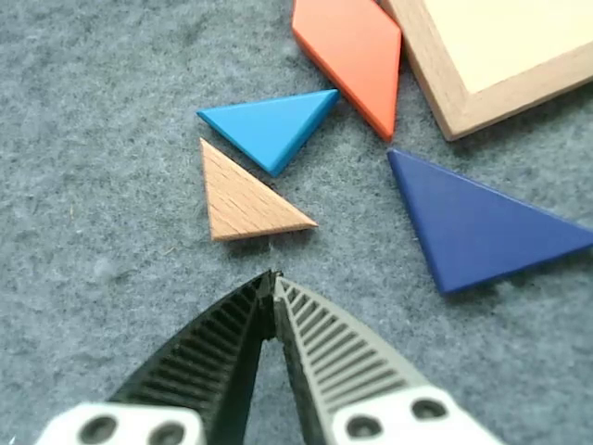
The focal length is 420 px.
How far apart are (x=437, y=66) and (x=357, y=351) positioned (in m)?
0.090

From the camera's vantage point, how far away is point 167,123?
15.0cm

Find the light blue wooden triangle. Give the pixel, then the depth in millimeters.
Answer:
(274, 126), 134 millimeters

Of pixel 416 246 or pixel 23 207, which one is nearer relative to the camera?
pixel 416 246

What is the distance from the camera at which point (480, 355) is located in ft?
0.417

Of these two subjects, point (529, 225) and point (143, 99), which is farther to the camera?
point (143, 99)

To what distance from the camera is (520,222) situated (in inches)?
4.73

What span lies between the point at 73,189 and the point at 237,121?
0.068 meters

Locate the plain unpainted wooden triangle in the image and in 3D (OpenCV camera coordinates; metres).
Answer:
(243, 199), at (-0.017, -0.007, 0.133)

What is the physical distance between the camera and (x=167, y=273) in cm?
14.5

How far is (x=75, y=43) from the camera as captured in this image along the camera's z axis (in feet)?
0.522

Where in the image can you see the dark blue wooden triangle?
(473, 227)

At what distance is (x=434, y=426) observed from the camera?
6.9 centimetres

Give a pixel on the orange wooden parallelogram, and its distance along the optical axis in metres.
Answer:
(351, 50), 0.132 metres

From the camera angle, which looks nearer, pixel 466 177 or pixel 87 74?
pixel 466 177

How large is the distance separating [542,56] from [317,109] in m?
0.071

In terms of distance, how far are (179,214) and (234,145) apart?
0.032 metres

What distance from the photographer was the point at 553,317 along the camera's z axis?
0.125 m

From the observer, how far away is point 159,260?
0.479 feet

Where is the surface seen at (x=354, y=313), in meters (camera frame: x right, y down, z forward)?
(0.019, 0.029, 0.135)

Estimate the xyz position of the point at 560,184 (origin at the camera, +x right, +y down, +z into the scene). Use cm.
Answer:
(8.1, -1.2, 12.8)
